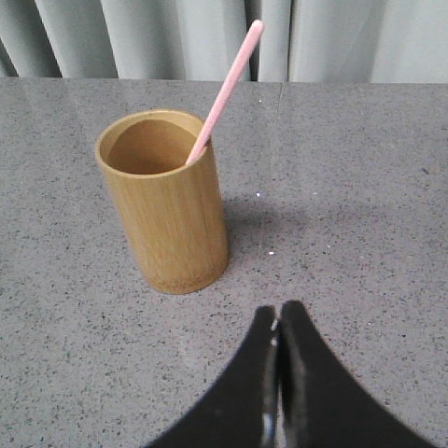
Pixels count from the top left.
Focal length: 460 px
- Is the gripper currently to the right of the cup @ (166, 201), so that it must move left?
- yes
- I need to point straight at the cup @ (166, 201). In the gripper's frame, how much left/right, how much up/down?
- 78 mm left, then 29 mm down
